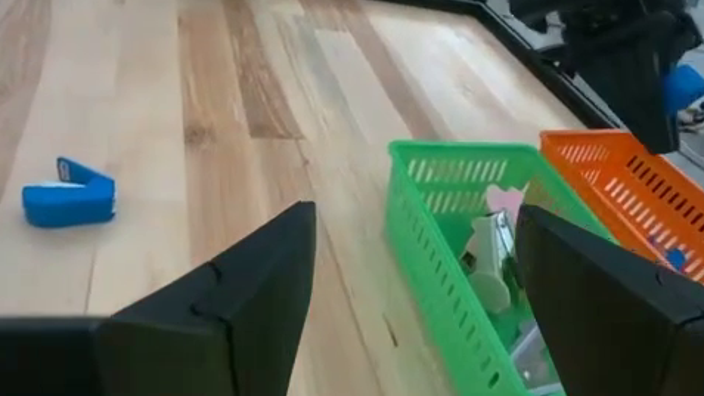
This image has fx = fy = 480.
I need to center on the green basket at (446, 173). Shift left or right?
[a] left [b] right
b
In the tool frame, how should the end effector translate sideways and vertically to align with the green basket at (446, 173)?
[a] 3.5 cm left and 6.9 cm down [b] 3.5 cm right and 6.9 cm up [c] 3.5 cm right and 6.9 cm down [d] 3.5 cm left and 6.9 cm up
c
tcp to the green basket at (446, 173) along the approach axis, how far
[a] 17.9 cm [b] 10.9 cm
a
